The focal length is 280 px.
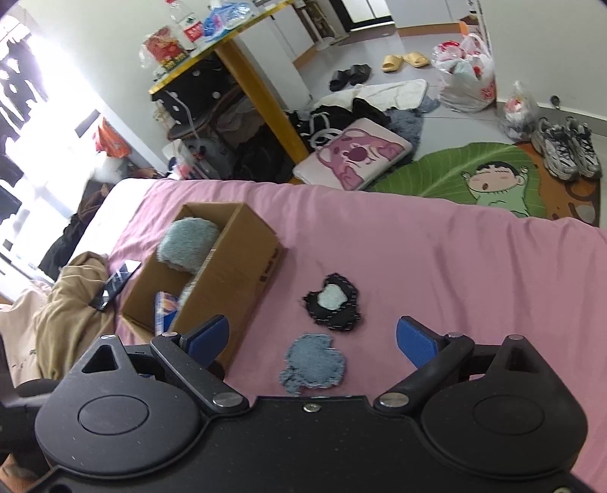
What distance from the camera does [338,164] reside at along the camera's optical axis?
978mm

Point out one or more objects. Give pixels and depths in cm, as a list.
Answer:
- green leaf-shaped rug [474, 171]: 82.0 cm

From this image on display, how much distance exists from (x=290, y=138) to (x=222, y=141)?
38.9cm

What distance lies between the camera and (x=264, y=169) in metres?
1.167

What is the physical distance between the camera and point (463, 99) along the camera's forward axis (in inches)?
36.35

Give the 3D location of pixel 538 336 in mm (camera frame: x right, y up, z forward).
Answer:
(193, -74, 176)

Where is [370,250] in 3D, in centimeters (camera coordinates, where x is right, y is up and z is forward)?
(6.4, 0.0, 30.8)

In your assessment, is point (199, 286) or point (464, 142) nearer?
point (199, 286)

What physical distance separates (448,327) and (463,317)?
0.016m

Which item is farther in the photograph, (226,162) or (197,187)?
(226,162)

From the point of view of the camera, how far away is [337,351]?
261 mm

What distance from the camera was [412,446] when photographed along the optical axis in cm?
4.1

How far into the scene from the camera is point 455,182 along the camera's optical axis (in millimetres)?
834

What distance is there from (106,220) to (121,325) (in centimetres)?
67.4

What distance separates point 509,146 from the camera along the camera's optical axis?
78.9 cm

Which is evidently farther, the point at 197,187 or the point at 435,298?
the point at 197,187

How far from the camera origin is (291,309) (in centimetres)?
31.6

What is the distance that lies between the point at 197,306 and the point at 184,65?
1.941 ft
